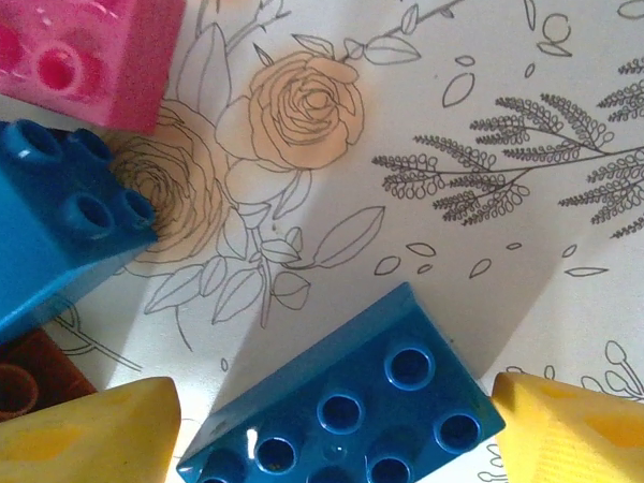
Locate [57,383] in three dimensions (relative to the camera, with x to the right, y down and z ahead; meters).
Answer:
(-0.066, 0.035, 0.105)

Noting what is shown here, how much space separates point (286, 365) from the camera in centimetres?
10.4

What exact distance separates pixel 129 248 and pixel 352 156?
0.052 meters

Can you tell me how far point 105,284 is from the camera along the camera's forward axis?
105 millimetres

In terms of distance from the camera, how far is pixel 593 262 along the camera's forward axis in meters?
0.093

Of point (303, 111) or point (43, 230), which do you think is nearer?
point (43, 230)

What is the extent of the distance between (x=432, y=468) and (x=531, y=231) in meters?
0.056

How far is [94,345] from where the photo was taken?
10.8cm

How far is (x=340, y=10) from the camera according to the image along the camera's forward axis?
90mm

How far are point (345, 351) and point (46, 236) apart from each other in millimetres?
58

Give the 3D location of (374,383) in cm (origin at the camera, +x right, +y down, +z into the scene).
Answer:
(1.0, 2.8, 8.4)

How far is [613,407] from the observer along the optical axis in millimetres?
72

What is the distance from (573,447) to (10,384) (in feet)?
0.382

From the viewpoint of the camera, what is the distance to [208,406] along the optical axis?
0.355ft

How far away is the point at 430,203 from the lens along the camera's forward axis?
0.095 metres

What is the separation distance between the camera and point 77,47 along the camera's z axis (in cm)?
7.7

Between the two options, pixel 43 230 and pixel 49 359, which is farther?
pixel 49 359

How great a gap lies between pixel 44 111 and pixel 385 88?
3.17 inches

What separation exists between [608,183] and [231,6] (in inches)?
3.63

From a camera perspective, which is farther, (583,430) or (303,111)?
(303,111)

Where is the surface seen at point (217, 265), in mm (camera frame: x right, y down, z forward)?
(-25, 6, 102)
